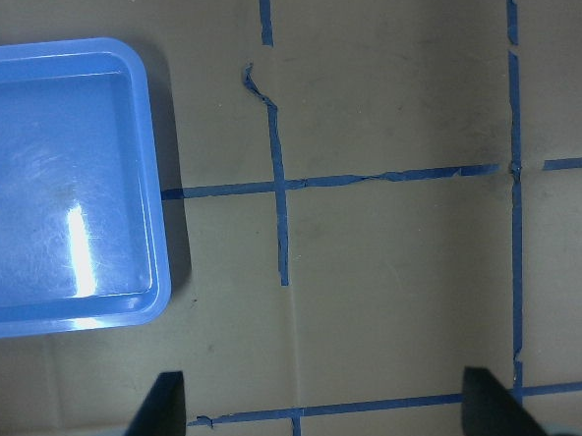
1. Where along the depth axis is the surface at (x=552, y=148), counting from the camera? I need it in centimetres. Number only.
45.8
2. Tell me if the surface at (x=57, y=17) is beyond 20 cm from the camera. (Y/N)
Y.
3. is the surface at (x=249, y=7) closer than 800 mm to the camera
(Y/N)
Y.
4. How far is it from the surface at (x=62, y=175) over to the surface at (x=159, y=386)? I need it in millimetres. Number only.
364
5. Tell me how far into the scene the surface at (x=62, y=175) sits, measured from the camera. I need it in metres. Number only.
0.436
